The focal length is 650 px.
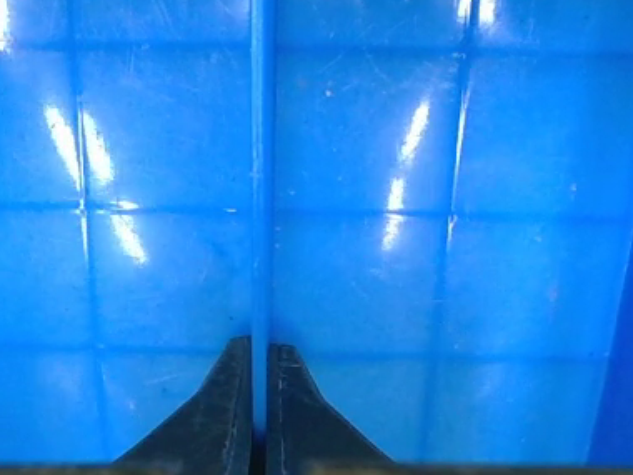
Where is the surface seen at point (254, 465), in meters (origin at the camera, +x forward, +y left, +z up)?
(0.087, 0.009, -0.031)

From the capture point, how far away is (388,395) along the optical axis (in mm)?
177

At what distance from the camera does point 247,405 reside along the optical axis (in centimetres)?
10.0

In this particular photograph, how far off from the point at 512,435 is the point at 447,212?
69 millimetres

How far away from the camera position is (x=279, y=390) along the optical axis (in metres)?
0.11

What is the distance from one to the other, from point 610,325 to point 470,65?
0.08 metres

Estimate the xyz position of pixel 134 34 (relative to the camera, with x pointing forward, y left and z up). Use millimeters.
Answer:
(146, 41, 45)

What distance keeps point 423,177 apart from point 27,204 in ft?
0.32

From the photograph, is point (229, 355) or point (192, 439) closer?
point (192, 439)

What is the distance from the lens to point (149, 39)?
14.6 centimetres

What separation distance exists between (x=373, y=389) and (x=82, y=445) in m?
0.08

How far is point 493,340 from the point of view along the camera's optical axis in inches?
6.85

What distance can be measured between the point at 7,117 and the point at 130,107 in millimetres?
29

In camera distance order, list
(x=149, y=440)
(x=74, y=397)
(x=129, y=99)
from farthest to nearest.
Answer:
(x=74, y=397), (x=129, y=99), (x=149, y=440)

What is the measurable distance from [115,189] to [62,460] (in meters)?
0.08

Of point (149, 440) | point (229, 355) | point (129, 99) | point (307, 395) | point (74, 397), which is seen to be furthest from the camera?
point (74, 397)

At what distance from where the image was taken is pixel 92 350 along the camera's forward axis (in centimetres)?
16.9

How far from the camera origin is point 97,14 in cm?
14.4

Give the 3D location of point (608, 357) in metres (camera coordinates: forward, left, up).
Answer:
(0.177, -0.078, -0.032)

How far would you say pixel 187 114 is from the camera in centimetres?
15.2

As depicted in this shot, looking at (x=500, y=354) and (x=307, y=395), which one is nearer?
(x=307, y=395)

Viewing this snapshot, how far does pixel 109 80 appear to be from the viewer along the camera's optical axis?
0.488ft

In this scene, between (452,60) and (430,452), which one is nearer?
(452,60)
